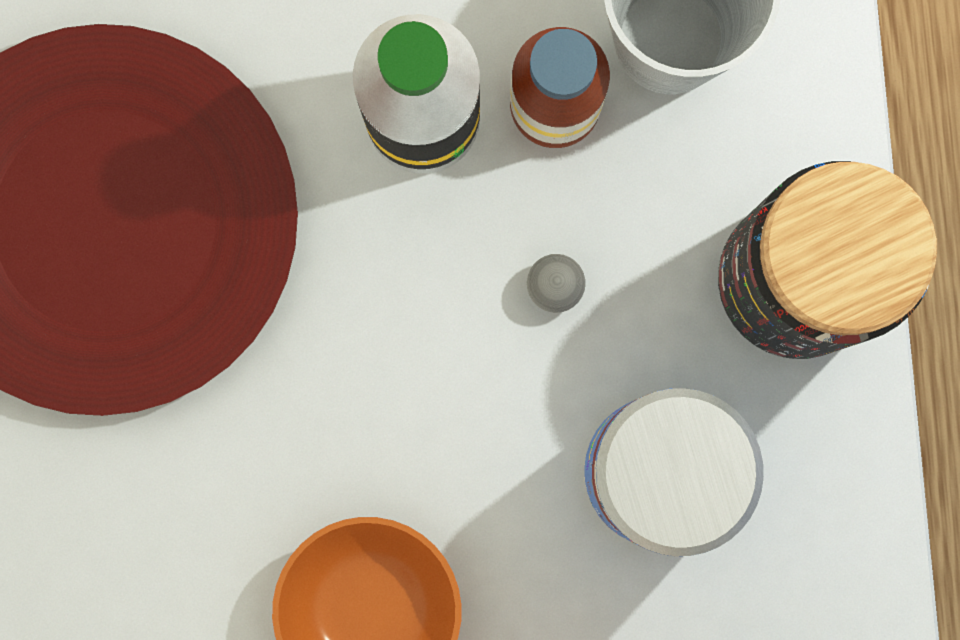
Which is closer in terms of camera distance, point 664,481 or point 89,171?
point 664,481

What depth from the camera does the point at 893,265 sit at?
841 mm

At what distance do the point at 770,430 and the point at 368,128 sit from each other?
249mm

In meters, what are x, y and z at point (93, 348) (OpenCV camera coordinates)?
(-0.191, 0.014, 0.977)

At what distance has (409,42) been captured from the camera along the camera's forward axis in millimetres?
846

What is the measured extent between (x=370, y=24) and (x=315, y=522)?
25.1cm

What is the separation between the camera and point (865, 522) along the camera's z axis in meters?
0.978

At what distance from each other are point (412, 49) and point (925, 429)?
1.083 meters

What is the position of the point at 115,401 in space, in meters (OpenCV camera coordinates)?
(-0.178, 0.040, 0.969)

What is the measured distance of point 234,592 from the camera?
3.202 ft

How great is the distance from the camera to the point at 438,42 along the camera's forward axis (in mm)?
846

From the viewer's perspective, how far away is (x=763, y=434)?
0.981 m

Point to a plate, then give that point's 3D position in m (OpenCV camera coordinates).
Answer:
(133, 219), at (-0.172, -0.050, 0.986)

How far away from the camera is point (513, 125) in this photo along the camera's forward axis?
99.3cm

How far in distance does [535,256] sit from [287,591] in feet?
0.672

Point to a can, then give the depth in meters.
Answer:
(675,472), 0.870 meters

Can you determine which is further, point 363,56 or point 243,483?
point 243,483

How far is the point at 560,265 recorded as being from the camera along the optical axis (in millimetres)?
961

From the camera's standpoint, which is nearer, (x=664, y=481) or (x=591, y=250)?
(x=664, y=481)
